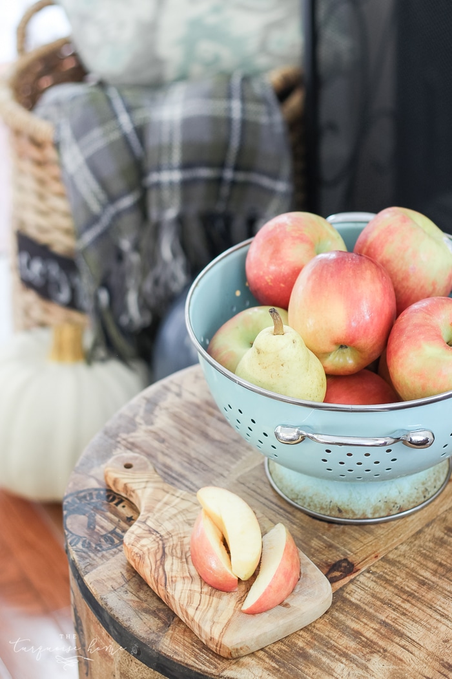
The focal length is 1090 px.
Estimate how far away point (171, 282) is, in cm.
144.0
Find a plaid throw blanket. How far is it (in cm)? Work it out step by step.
Location: (163, 189)
Opposite edges: (93, 348), (237, 72)
Size in pixels = √((237 − 93)² + (348 − 72)²) = 311 px
True size ≈ 39.3 cm
Depth = focal length × true size ÷ size in pixels = 1090 × 39.3 ÷ 311 = 137.7 cm
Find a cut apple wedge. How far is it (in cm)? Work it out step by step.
Location: (274, 571)
Opposite edges: (260, 612), (288, 531)
Size in pixels = √((288 − 260)² + (612 − 531)²) = 86 px
True size ≈ 5.6 cm
Depth = focal length × true size ÷ size in pixels = 1090 × 5.6 ÷ 86 = 71.0 cm
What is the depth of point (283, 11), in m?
1.428
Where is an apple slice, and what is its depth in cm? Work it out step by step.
Location: (234, 528)
Opposite edges: (214, 485), (255, 570)
Size in pixels = √((255 − 214)² + (570 − 485)²) = 94 px
True size ≈ 6.2 cm
Depth = focal length × true size ÷ size in pixels = 1090 × 6.2 ÷ 94 = 71.9 cm
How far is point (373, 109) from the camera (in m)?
1.387
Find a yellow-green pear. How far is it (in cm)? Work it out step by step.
Location: (283, 363)
Opposite edges: (254, 341), (325, 394)
Size in pixels = √((325 − 254)² + (394 − 341)²) = 89 px
True size ≈ 5.8 cm
Depth = focal length × true size ÷ size in pixels = 1090 × 5.8 ÷ 89 = 71.0 cm
